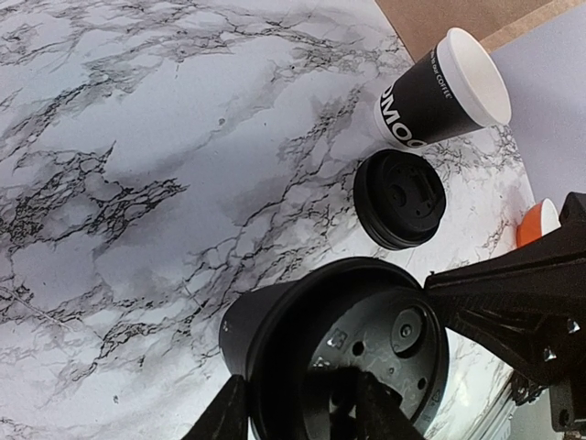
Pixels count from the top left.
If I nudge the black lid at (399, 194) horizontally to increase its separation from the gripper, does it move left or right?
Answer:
right
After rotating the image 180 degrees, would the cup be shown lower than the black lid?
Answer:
yes
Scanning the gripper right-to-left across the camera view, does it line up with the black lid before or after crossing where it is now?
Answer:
before
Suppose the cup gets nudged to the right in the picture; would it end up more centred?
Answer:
no
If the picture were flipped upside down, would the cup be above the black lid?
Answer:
no
